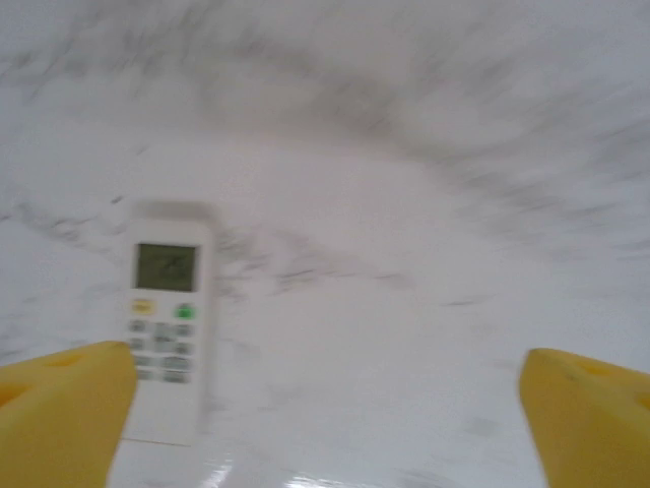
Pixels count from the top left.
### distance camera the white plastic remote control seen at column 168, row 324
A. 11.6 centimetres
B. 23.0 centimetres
B. 23.0 centimetres

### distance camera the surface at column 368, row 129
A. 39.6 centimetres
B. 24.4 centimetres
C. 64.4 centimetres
B. 24.4 centimetres

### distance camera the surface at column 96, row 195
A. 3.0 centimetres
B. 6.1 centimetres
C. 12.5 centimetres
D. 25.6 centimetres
D. 25.6 centimetres

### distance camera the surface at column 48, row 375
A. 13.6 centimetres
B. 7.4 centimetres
B. 7.4 centimetres

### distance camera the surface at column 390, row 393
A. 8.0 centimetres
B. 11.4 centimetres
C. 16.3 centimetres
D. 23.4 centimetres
D. 23.4 centimetres

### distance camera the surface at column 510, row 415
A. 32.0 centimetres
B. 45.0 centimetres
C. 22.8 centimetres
C. 22.8 centimetres

